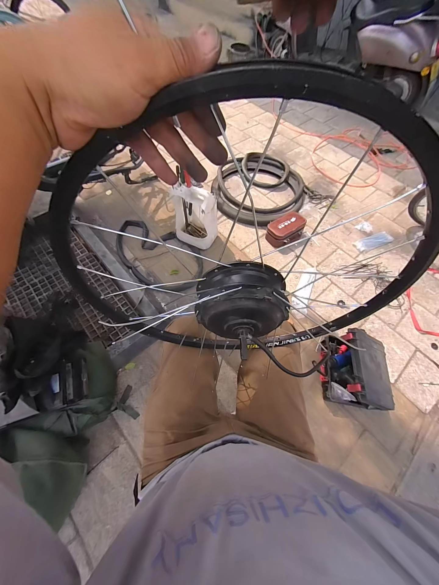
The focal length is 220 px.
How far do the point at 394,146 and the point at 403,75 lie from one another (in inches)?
20.94

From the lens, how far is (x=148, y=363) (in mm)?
1017

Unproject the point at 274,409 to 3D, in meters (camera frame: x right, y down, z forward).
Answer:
(0.133, 0.282, 0.537)

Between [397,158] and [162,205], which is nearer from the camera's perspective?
[162,205]

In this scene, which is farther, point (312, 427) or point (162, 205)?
point (162, 205)

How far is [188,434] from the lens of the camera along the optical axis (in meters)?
0.496

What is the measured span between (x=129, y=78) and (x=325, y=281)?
1289 millimetres

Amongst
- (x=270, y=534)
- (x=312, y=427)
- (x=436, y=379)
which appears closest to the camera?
(x=270, y=534)

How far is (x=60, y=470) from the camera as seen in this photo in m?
0.686

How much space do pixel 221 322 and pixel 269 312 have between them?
0.247 feet

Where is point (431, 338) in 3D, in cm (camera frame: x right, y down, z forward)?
(105.6, 22.7, 110.8)

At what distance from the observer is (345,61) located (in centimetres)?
188.7

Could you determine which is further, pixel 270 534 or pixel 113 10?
pixel 270 534

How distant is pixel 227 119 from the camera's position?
1.984 meters

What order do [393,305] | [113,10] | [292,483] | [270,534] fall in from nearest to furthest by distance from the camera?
[113,10] → [270,534] → [292,483] → [393,305]

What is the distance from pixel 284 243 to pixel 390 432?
1013 mm

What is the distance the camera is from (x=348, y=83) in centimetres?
16.3

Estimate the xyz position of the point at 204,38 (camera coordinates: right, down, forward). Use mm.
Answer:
(-10, -176, 154)

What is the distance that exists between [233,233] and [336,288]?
68.7 centimetres

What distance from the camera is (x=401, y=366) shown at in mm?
1032

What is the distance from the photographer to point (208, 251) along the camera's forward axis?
131.2 cm

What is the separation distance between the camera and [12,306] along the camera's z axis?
1139 millimetres

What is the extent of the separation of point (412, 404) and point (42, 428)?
146.8 cm
